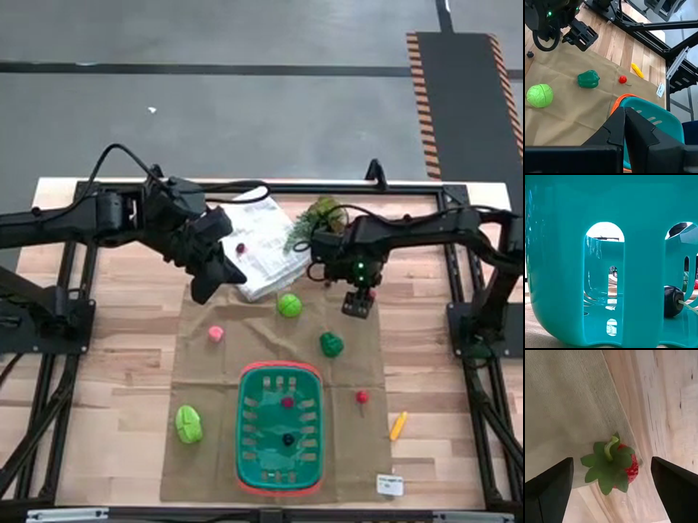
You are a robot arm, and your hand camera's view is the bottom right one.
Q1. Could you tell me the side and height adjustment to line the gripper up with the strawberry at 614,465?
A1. 0.1 cm to the right; 0.5 cm down

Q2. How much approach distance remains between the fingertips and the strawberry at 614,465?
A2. about 0.6 cm

